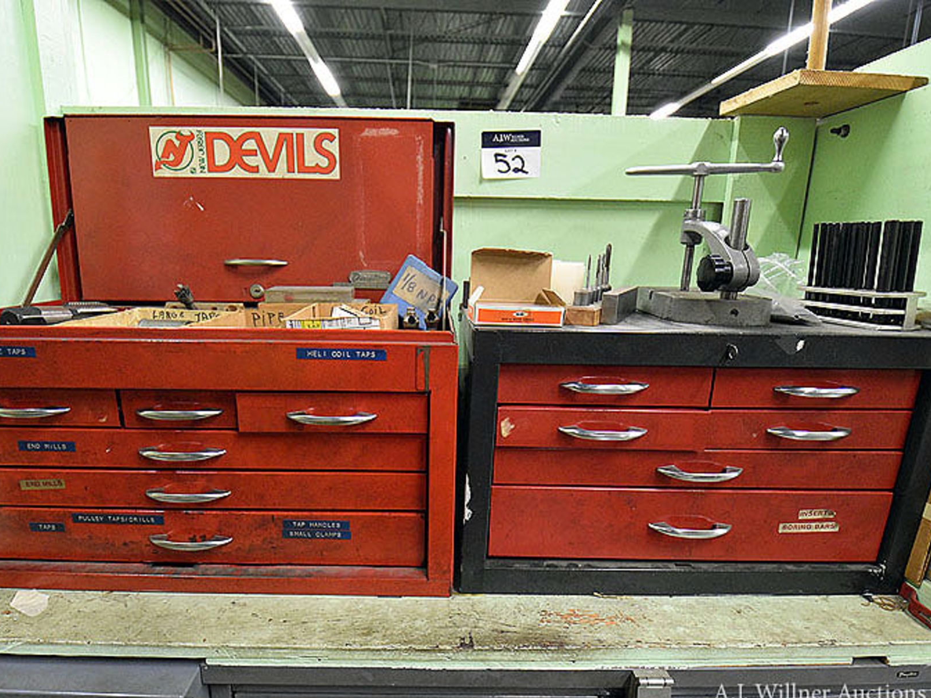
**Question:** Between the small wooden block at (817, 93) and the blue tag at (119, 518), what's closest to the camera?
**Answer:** The blue tag

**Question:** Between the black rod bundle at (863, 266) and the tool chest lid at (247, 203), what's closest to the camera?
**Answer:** The black rod bundle

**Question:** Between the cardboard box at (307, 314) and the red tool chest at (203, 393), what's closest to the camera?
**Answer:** The red tool chest

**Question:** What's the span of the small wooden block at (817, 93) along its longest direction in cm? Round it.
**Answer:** 34 centimeters

